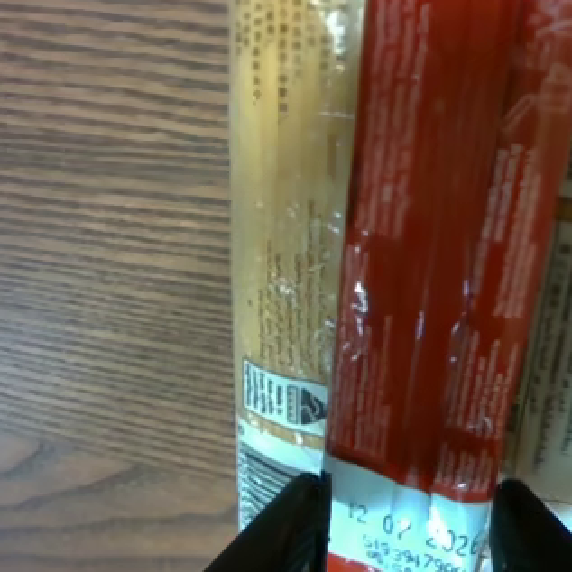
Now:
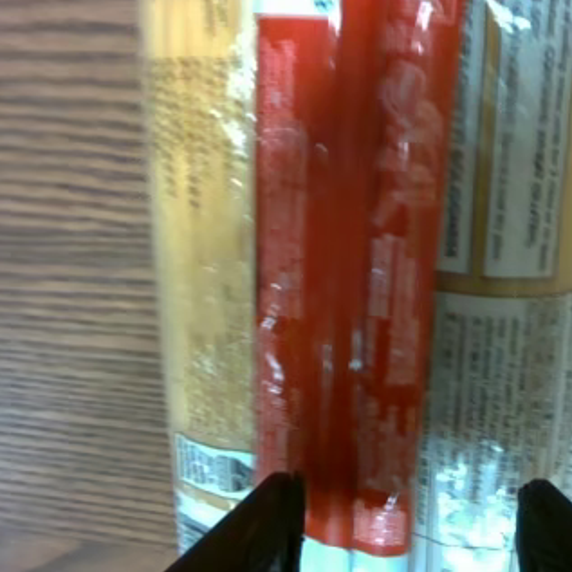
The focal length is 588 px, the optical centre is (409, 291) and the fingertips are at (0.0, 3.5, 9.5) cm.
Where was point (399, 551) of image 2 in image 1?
[482, 498]
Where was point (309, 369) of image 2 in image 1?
[402, 294]
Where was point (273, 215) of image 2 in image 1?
[379, 117]
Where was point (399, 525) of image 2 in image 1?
[485, 472]
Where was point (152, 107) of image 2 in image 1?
out of view
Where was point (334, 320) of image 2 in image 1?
[439, 241]
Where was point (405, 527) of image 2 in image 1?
[490, 474]
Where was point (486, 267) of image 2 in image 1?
out of view
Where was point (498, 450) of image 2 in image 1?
out of view
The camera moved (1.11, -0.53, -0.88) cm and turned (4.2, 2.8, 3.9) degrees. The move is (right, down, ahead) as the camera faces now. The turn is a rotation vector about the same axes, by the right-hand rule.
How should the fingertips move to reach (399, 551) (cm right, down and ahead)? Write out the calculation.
In image 1: (482, 498)
Lens distortion: small
Without the rotation = (482, 498) rotated by (-4.2, -2.8, -3.9) degrees = (470, 542)
Disparity in x = 470 - 399 = 71 px
Pixels from centre = 470 - 409 = 61 px
Depth = (focal length * move right - pixels from centre * move ahead) / disparity = (588 * 1.11 - 61 * (-0.88)) / 71 = (652.68 - (-53.68)) / 71 = 706.36 / 71 = 9.9 cm
Right of the camera = (x - centre x) * depth / focal length = (399 - 409) * 9.9 / 588 = -0.2 cm
Down from the camera = (y - centre y) * depth / focal length = (551 - 291) * 9.9 / 588 = 4.4 cm
Offset = (right, down, depth) - fingertips = (-0.2, 4.4, 9.9) - (0.0, 3.5, 9.5) = (-0.2, 0.9, 0.4) cm
Between the fingers? maybe
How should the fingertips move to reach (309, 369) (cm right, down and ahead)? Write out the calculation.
In image 1: (402, 294)
Lens distortion: small
Without the rotation = (402, 294) rotated by (-4.2, -2.8, -3.9) degrees = (375, 339)
Disparity in x = 375 - 309 = 66 px
Pixels from centre = 375 - 409 = -34 px
Depth = (focal length * move right - pixels from centre * move ahead) / disparity = (588 * 1.11 - (-34) * (-0.88)) / 66 = (652.68 - 29.92) / 66 = 622.76 / 66 = 9.4 cm
Right of the camera = (x - centre x) * depth / focal length = (309 - 409) * 9.4 / 588 = -1.6 cm
Down from the camera = (y - centre y) * depth / focal length = (369 - 291) * 9.4 / 588 = 1.2 cm
Offset = (right, down, depth) - fingertips = (-1.6, 1.2, 9.4) - (0.0, 3.5, 9.5) = (-1.6, -2.3, -0.1) cm
Between the fingers? no
